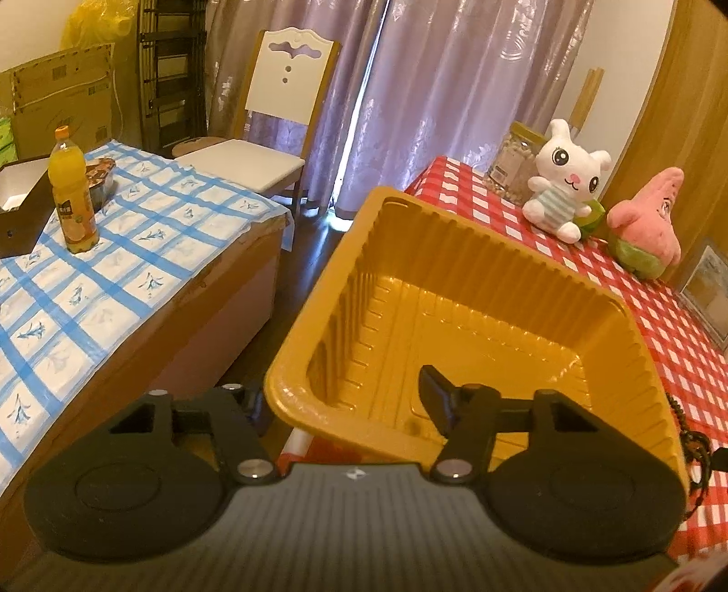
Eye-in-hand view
quick q: the surface at (207, 334) under 400 mm from the cam? Return a boolean.
Answer: False
How far away does the surface at (318, 216) sit from the point where this was shot in mm?
Answer: 1752
Range to the surface at (505, 18) in mm?
Answer: 976
The surface at (462, 310): less than 200 mm from camera? Return a boolean.
Answer: False
whats closer to the camera the surface at (162, 117) or the surface at (69, 252)
Answer: surface at (69, 252)
Can you tell how far the surface at (336, 19) is from the camera in mm?
Answer: 1175
Work out how far the surface at (336, 19) is from the surface at (462, 310). Give it in mm.
Answer: 1533
